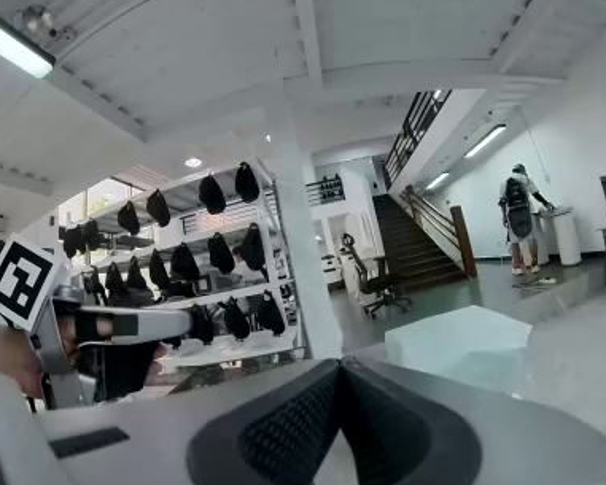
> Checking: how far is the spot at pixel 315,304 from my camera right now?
188.9 centimetres
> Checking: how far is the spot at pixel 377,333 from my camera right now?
218.6 centimetres
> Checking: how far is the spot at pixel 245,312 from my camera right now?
285.0 centimetres
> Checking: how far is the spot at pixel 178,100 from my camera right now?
207.4 centimetres
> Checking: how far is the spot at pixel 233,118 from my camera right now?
220.1 centimetres
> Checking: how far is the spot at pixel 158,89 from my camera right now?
186.7 centimetres
